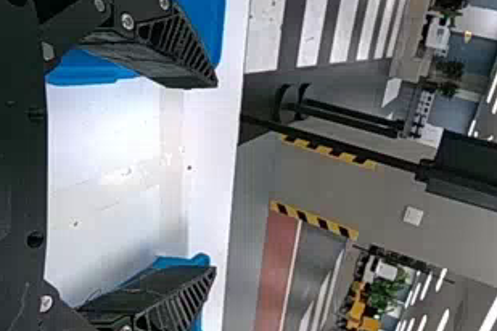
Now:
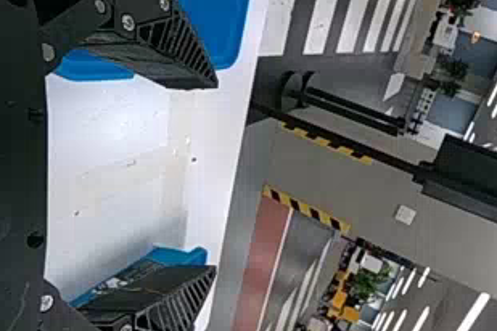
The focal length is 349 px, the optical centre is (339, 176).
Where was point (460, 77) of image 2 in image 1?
[457, 77]
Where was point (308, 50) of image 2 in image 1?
[301, 63]
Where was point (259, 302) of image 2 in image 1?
[276, 319]
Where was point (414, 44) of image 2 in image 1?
[407, 48]
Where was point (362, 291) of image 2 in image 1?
[380, 300]
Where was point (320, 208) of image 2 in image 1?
[328, 217]
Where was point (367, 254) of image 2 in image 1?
[381, 262]
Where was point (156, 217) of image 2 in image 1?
[157, 226]
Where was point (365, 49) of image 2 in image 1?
[359, 57]
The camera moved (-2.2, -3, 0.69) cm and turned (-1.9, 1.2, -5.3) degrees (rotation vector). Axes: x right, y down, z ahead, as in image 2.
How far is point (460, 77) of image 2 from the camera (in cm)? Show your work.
Match in image 1: (457, 77)
Lens distortion: small
Without the rotation = (457, 77) rotated by (1.9, -1.2, 5.3) degrees = (459, 76)
Parallax in x = 459 − 460 = -1 px, too small to triangulate
Depth ≈ 1197.1 cm
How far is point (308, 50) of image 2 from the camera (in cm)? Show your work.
Match in image 1: (301, 63)
Lens distortion: small
Without the rotation = (301, 63) rotated by (1.9, -1.2, 5.3) degrees = (304, 46)
Parallax in x = 304 − 308 = -4 px, too small to triangulate
Depth ≈ 263.7 cm
